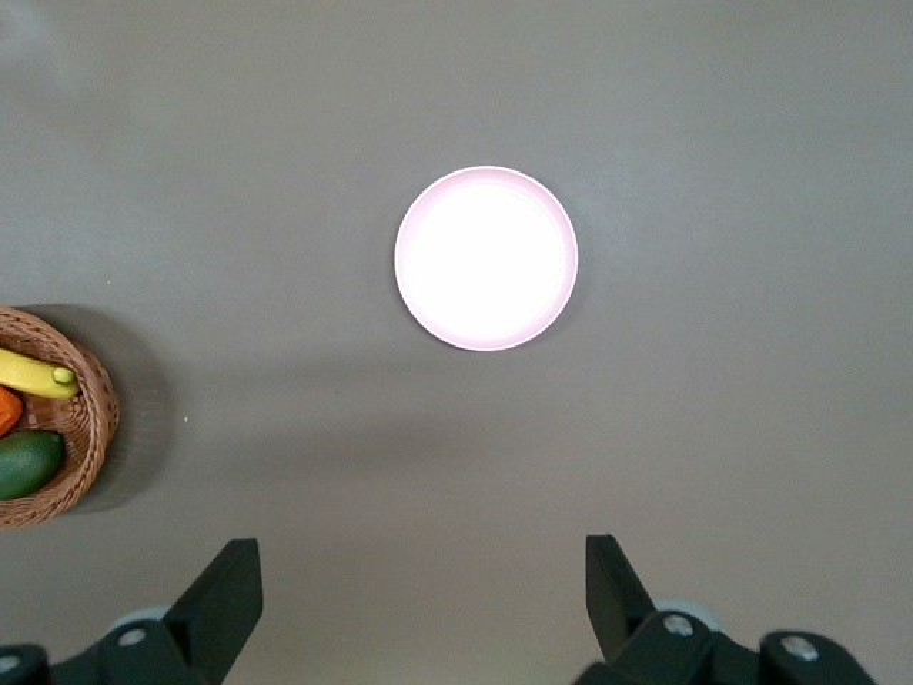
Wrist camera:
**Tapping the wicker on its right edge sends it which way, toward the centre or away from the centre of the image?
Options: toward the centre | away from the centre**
away from the centre

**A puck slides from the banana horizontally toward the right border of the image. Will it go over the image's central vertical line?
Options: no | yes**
yes

